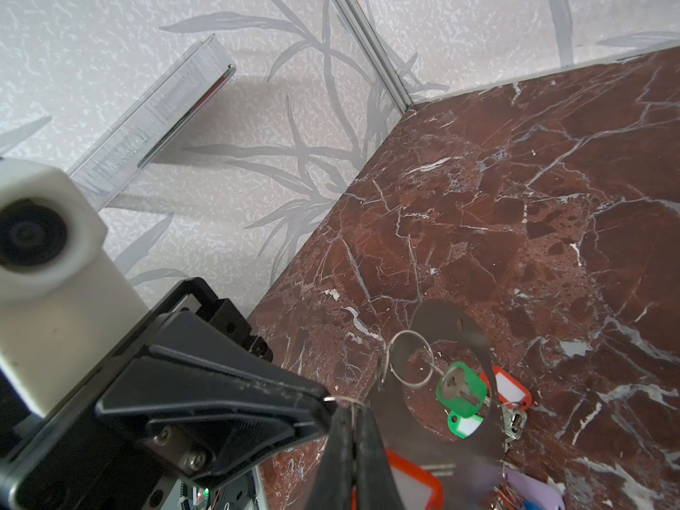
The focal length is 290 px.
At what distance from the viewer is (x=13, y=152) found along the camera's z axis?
1.655ft

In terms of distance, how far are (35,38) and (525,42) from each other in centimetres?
80.4

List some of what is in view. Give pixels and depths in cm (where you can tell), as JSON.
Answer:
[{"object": "keyring", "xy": [463, 388]}, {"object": "bench", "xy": [571, 221], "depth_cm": 29.6}]

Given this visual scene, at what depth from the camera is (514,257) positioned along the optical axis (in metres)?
0.316

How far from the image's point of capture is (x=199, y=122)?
0.606 metres

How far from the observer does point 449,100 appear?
61.8cm

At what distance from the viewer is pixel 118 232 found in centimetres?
59.5

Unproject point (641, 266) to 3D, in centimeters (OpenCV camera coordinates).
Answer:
(25.8, 0.9, 23.5)

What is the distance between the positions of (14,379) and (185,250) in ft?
1.977

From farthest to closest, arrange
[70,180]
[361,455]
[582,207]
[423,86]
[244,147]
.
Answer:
[423,86] → [244,147] → [582,207] → [70,180] → [361,455]

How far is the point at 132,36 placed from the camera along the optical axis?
0.530m

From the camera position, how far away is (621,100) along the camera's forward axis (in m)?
0.335

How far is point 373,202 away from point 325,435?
1.694 feet

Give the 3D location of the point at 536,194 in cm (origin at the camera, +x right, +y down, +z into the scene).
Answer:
(24.1, -7.0, 34.2)

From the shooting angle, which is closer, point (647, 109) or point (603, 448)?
point (603, 448)

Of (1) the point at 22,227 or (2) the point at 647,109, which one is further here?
(2) the point at 647,109

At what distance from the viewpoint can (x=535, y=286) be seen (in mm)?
284

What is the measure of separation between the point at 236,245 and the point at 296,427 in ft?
2.125
